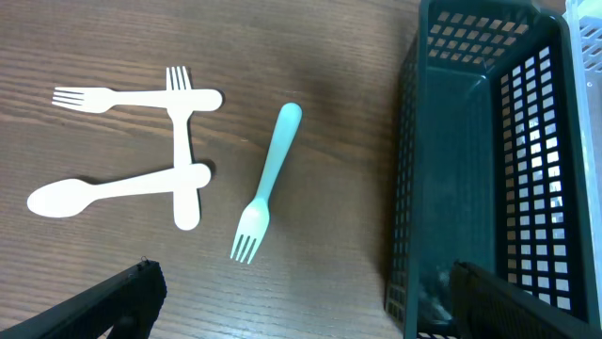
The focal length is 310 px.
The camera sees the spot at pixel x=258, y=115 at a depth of 311 millimetres.
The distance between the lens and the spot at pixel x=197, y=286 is 267 millimetres.
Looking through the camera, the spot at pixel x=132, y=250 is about 271 millimetres away.
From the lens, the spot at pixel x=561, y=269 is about 221 millimetres away.
